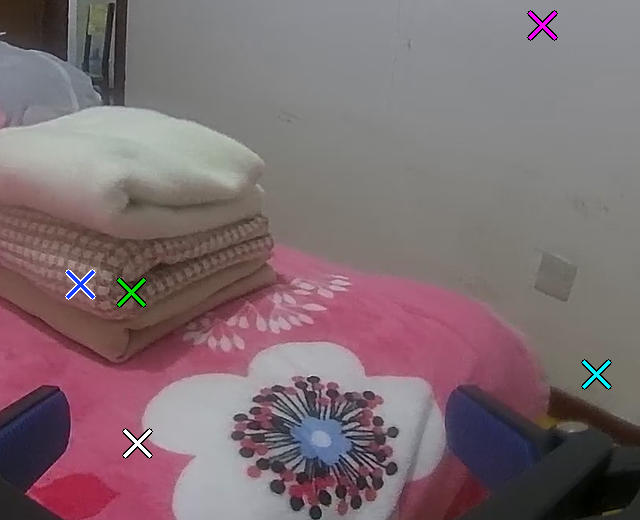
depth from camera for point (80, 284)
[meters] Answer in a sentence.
The camera's distance to point (80, 284) comes out to 0.435 metres.
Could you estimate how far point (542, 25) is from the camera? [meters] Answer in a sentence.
In camera coordinates, point (542, 25) has a depth of 1.062 metres.
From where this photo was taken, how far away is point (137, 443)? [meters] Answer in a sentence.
Along the camera's viewing axis, point (137, 443) is 0.375 metres out.
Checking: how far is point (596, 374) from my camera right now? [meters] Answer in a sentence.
From where the picture was taken, point (596, 374) is about 1.169 metres away.
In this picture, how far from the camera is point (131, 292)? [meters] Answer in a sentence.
The distance between the lens and point (131, 292) is 0.456 metres.
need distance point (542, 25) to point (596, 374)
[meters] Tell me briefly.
Straight-line distance, point (542, 25) to point (596, 374): 0.736 metres.
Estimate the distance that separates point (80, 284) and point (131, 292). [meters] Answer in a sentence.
The vector from point (80, 284) to point (131, 292) has a length of 0.043 metres.
